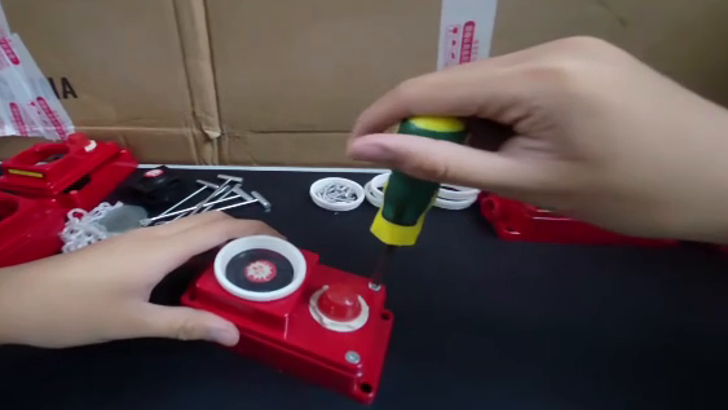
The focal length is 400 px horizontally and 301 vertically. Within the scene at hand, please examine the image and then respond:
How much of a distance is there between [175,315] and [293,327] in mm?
66

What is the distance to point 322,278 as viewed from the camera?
0.855 feet

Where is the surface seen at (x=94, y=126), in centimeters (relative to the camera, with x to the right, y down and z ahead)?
(-29.9, -11.0, 38.5)

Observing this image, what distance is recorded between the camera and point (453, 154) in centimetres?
15.4

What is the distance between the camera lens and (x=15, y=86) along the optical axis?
0.332 m

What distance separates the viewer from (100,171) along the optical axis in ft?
1.216

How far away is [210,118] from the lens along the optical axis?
404 millimetres

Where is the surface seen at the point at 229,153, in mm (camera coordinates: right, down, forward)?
(-155, -76, 450)

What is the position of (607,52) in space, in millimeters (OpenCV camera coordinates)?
(79, -68, 150)

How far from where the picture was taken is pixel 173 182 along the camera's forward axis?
369 millimetres

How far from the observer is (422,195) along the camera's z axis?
19.8cm

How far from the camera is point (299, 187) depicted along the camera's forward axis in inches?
15.96

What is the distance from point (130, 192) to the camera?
0.351 m

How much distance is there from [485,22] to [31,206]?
439mm
